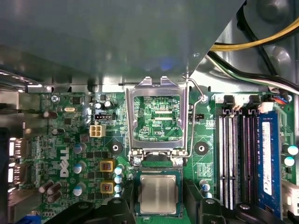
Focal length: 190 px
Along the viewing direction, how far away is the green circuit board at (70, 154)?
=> about 16 centimeters
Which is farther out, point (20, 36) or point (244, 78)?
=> point (244, 78)
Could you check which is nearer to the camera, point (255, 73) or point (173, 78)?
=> point (173, 78)
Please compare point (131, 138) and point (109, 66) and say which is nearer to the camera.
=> point (109, 66)
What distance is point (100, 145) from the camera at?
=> about 16 centimeters
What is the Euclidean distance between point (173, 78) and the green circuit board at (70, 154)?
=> about 11 centimeters
